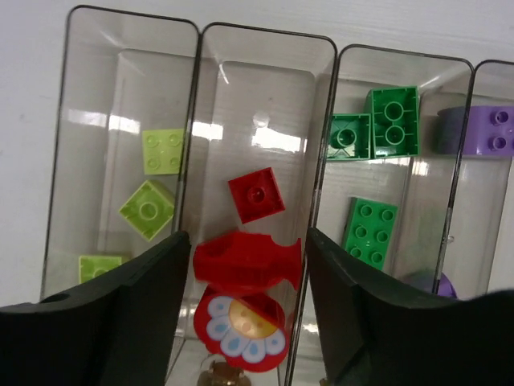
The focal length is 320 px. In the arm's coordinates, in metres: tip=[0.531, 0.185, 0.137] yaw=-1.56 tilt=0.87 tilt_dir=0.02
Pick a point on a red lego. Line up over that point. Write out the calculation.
Red lego: pixel (255, 193)
Where the gripper would land: (253, 222)
Offset right in the picture ≈ 0.002 m
Offset up in the picture ≈ 0.020 m
Picture right, in the arm's axes = (cos(yaw), sin(yaw)) = (cos(-1.56), sin(-1.56)) = (0.011, -1.000)
Picture up, in the arm's axes = (-sin(yaw), cos(yaw)) = (1.000, 0.011)
Move = offset right * picture right + offset up * picture up = 0.002 * (0.011, -1.000) + 0.020 * (1.000, 0.011) = (0.020, -0.002) m
Target = tip + move = (0.531, 0.185) + (0.020, -0.002) = (0.551, 0.183) m
Distance to move = sqrt(0.020^2 + (-0.002)^2) = 0.02010 m
Lined up before the move (within 0.02 m)? 0.02010 >= 0.02, so no
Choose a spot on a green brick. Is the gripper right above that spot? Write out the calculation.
Green brick: pixel (370, 223)
Where the gripper would land: (253, 222)
Offset right in the picture ≈ 0.086 m
Offset up in the picture ≈ -0.003 m
Picture right, in the arm's axes = (cos(yaw), sin(yaw)) = (cos(-1.56), sin(-1.56)) = (0.011, -1.000)
Picture up, in the arm's axes = (-sin(yaw), cos(yaw)) = (1.000, 0.011)
Move = offset right * picture right + offset up * picture up = 0.086 * (0.011, -1.000) + (-0.003) * (1.000, 0.011) = (-0.002, -0.086) m
Target = tip + move = (0.531, 0.185) + (-0.002, -0.086) = (0.529, 0.099) m
Distance to move = sqrt((-0.002)^2 + (-0.086)^2) = 0.086 m
Lined up (within 0.02 m)? 0.086 >= 0.02, so no
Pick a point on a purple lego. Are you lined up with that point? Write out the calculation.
Purple lego: pixel (490, 133)
Where the gripper would land: (253, 222)
Offset right in the picture ≈ 0.153 m
Offset up in the picture ≈ 0.056 m
Picture right, in the arm's axes = (cos(yaw), sin(yaw)) = (cos(-1.56), sin(-1.56)) = (0.011, -1.000)
Picture up, in the arm's axes = (-sin(yaw), cos(yaw)) = (1.000, 0.011)
Move = offset right * picture right + offset up * picture up = 0.153 * (0.011, -1.000) + 0.056 * (1.000, 0.011) = (0.058, -0.152) m
Target = tip + move = (0.531, 0.185) + (0.058, -0.152) = (0.589, 0.033) m
Distance to move = sqrt(0.058^2 + (-0.152)^2) = 0.163 m
Lined up (within 0.02 m)? 0.163 >= 0.02, so no
